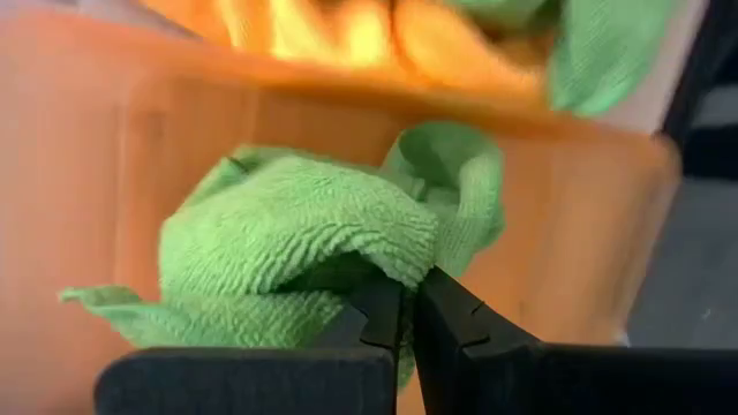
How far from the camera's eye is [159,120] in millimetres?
195

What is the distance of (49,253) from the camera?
0.21 meters

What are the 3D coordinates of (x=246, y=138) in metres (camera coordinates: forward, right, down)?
(0.201, -0.068, -0.039)

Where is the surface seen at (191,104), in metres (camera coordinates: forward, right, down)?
(0.194, -0.094, -0.056)

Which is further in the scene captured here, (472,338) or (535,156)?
(535,156)

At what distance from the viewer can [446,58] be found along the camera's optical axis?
14.7cm

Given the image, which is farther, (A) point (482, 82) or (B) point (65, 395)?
(B) point (65, 395)

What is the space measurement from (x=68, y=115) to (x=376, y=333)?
0.704 feet

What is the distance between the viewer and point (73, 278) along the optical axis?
0.697 feet

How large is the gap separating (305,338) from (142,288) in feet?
0.56

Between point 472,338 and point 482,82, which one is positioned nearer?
point 472,338

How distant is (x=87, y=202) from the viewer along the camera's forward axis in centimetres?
20.3

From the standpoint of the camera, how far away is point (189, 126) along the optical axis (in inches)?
7.74

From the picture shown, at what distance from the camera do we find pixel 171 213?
0.20 m

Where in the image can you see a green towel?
(288, 249)

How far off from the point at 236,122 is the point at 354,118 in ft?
0.21

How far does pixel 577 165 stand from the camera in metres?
0.23

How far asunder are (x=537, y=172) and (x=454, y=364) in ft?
0.62
